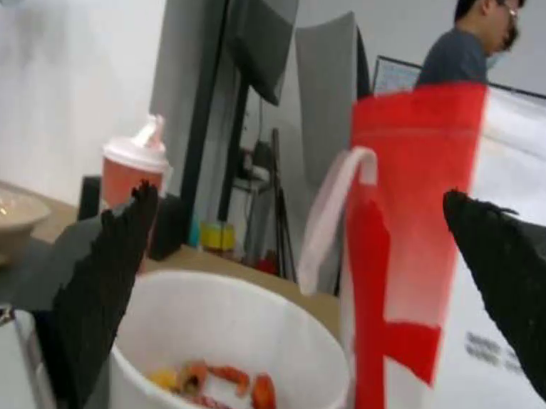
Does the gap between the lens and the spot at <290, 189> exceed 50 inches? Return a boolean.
True
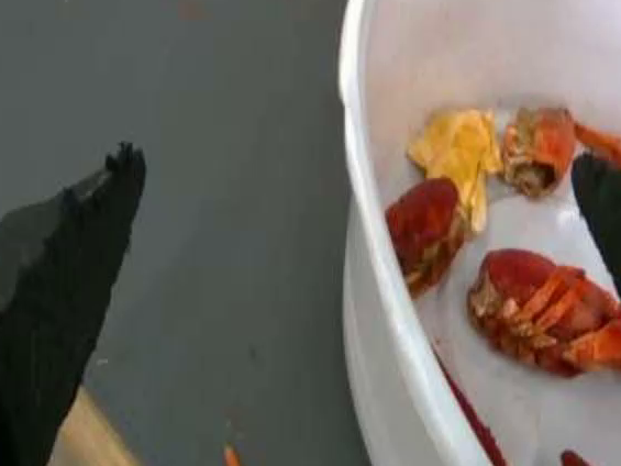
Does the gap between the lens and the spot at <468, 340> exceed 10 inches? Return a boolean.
False
